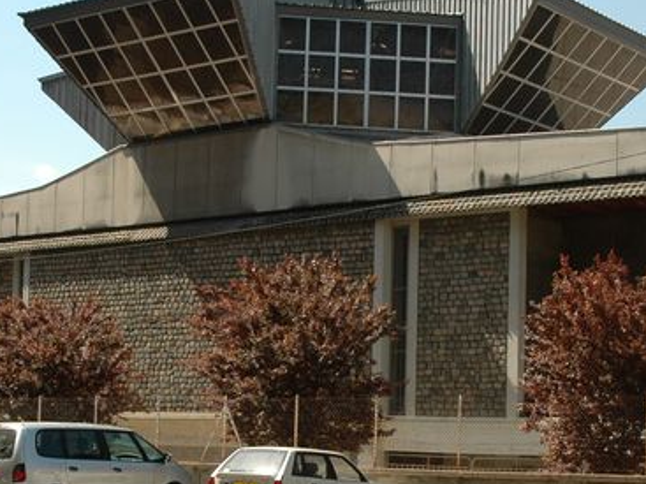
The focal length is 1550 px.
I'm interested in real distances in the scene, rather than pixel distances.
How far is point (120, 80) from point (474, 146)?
42.2ft

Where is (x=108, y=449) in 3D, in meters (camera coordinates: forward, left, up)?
(25.53, 3.49, -3.38)

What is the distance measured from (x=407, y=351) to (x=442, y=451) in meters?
2.94

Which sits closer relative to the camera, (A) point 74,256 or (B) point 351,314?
(B) point 351,314

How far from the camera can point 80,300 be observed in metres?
47.3

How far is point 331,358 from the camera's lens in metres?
32.8

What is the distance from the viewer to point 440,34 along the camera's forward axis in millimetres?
46914

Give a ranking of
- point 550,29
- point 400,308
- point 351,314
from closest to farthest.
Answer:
1. point 351,314
2. point 400,308
3. point 550,29

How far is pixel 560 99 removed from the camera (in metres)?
49.0

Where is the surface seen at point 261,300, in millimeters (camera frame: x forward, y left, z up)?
(33178, 1305, -1236)

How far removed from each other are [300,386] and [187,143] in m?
14.3

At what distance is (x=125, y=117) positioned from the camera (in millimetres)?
46756

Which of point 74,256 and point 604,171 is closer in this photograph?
point 604,171

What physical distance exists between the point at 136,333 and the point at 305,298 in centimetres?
1305

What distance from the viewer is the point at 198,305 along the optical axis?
43400 millimetres

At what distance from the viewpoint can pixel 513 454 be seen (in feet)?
119

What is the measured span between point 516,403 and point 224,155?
496 inches

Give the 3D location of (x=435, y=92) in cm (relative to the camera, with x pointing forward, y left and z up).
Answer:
(4656, -338, 449)

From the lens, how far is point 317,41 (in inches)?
1824

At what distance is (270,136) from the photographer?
42852mm

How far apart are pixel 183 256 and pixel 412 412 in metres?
9.37

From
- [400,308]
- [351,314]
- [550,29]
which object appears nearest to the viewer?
[351,314]
